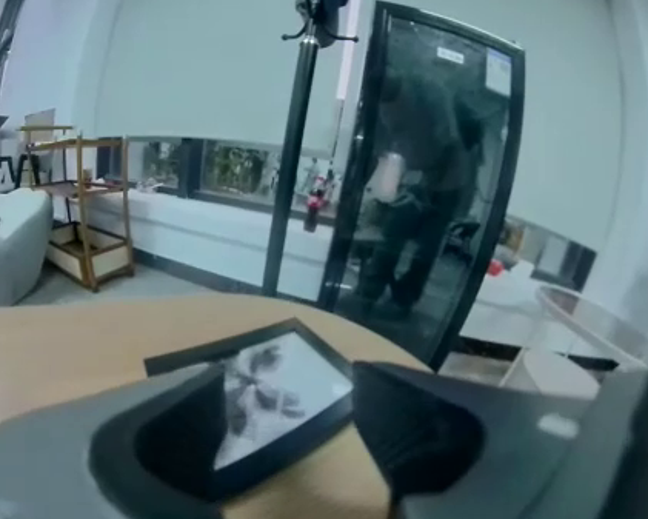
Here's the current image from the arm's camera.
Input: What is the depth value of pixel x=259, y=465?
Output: 110 millimetres or so.
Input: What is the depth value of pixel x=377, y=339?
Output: 267 millimetres or so.
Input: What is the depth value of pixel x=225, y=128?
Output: 1053 millimetres or so.
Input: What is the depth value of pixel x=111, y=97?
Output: 994 millimetres or so.
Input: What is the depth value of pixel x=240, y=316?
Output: 259 millimetres or so.
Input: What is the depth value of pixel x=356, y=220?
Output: 523 millimetres or so.
